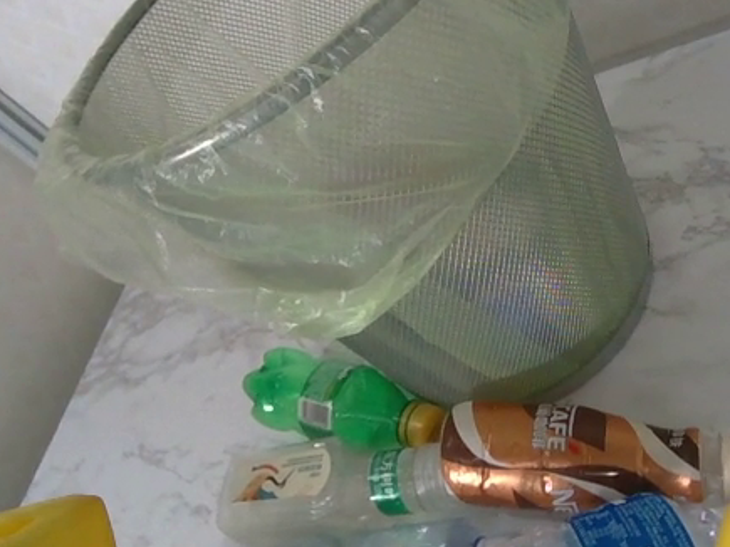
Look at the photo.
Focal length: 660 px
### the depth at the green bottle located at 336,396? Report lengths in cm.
The green bottle located at 336,396 sits about 45 centimeters away.

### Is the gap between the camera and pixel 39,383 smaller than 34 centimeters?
No

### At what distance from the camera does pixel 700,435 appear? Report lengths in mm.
Approximately 319 millimeters.

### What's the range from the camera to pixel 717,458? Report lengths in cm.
That's 31 centimeters.

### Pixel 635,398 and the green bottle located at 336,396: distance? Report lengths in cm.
My estimate is 19 centimeters.

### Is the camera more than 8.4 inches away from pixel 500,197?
Yes

